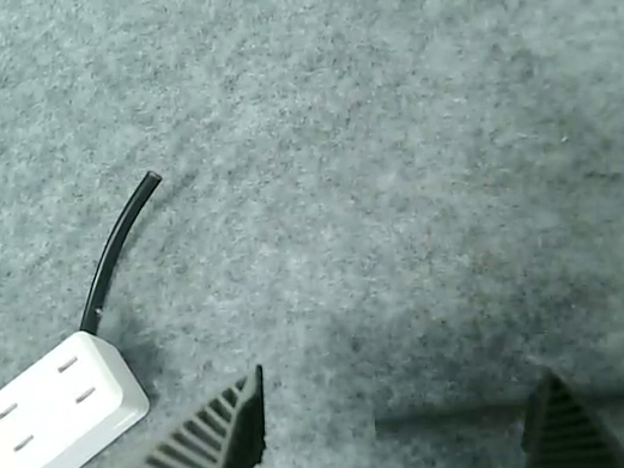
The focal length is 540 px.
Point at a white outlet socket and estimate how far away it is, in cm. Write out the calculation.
Position in the image: (53, 413)
Edge pixels: (15, 377), (82, 464)
Size in pixels = sqrt((82 - 15)^2 + (464 - 377)^2) = 110 px
True size: about 3.0 cm
Depth = focal length * true size / size in pixels = 540 * 3.0 / 110 = 14.7 cm
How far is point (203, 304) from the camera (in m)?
0.163
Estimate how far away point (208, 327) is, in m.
0.160
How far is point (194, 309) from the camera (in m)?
0.163
